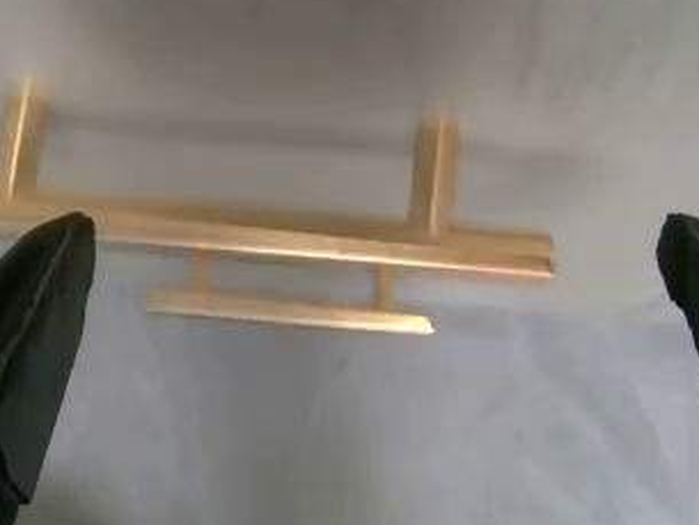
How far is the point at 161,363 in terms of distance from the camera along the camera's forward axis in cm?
55.5

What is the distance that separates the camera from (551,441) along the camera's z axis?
0.541 metres

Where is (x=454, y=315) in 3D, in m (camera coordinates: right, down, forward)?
(0.076, 0.038, 0.554)

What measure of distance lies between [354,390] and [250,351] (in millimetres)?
81

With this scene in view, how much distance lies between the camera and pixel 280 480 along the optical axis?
53.9 cm

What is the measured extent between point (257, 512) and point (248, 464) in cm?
3.4

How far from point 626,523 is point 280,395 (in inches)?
10.20

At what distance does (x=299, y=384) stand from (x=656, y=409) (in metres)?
0.258

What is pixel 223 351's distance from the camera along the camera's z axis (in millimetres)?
556

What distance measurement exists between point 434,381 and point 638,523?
0.560ft

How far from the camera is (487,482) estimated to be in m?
0.536

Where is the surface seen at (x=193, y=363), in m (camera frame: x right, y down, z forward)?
(-0.116, 0.074, 0.555)

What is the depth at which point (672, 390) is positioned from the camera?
0.547 meters

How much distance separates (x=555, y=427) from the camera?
0.543 m

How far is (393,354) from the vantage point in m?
0.553

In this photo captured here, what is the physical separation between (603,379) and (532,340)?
0.057 m

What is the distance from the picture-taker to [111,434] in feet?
1.794

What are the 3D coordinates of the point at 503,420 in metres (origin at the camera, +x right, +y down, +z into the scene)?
(0.109, 0.113, 0.544)
